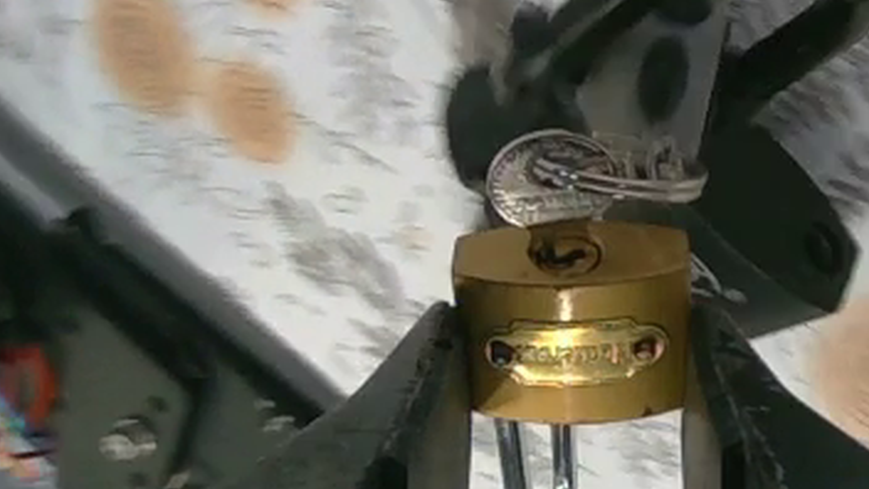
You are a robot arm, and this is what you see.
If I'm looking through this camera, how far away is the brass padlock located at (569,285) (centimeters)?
Approximately 12.9 cm.

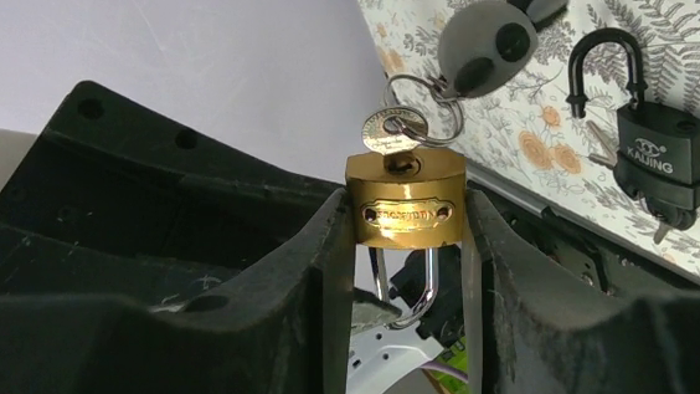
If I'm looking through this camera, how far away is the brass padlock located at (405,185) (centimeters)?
Approximately 12.9 cm.

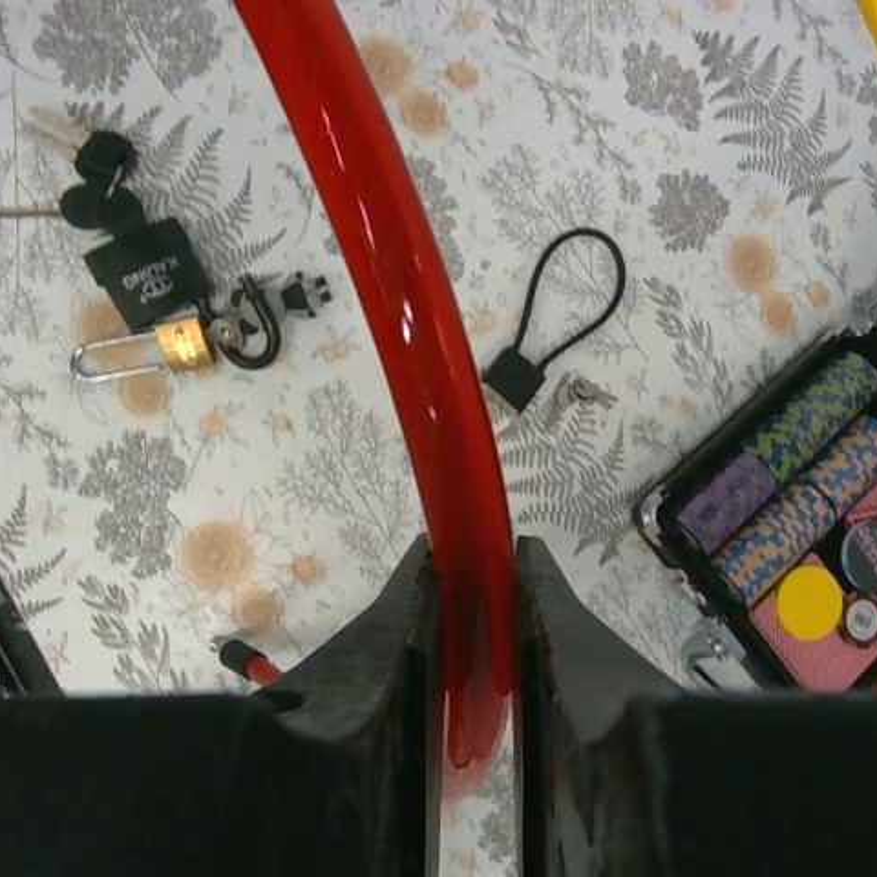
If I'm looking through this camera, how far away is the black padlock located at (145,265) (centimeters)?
Approximately 44.6 cm.

